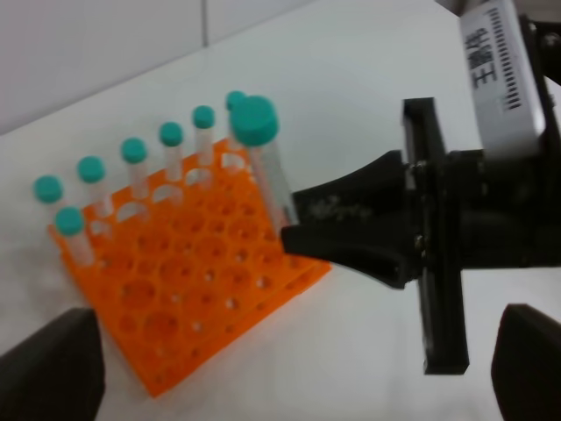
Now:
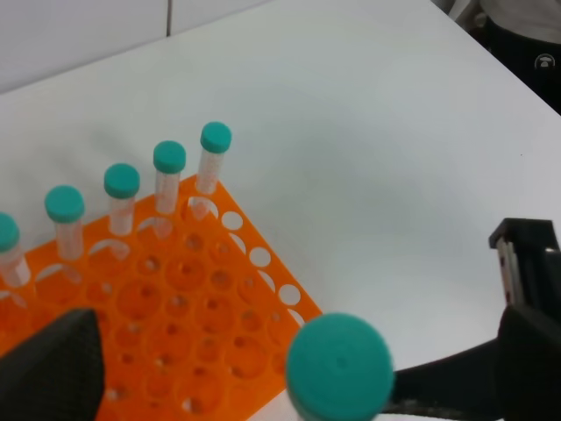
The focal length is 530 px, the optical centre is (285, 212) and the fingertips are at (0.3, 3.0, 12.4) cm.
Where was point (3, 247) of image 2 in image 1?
[94, 178]
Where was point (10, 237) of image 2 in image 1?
[97, 170]
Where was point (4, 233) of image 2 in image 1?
[93, 168]
